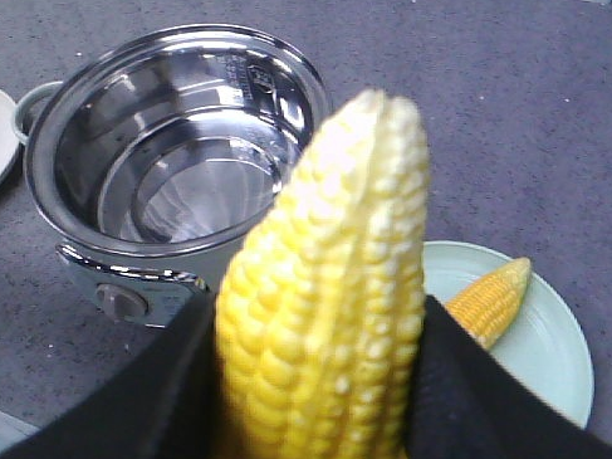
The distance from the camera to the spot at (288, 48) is 51 cm.
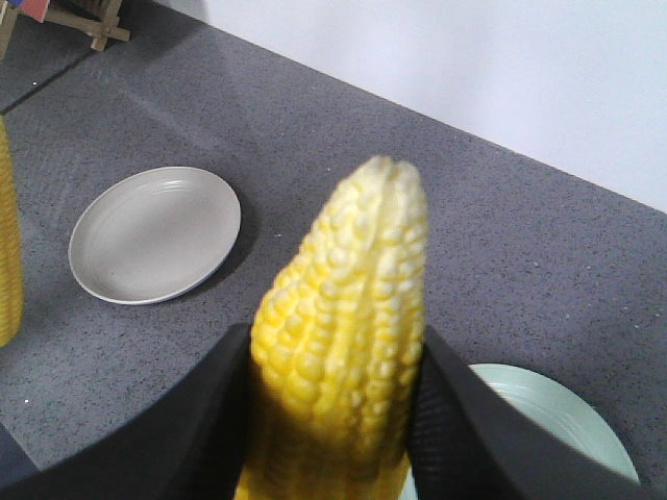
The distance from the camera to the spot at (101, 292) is 59 cm.
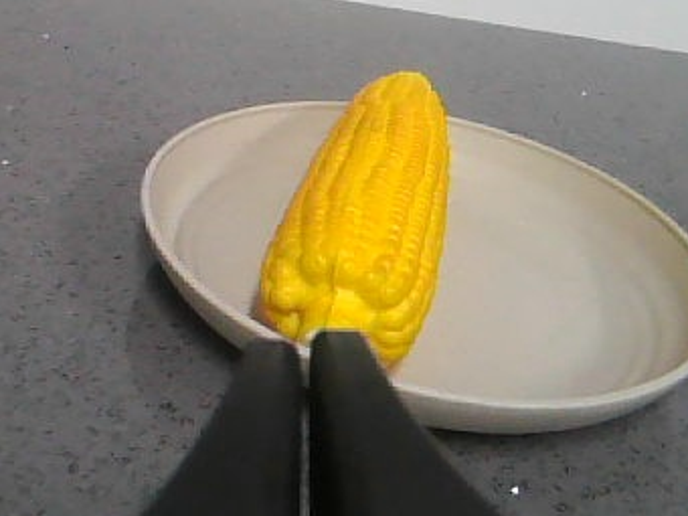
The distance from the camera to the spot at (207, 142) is 39 cm.
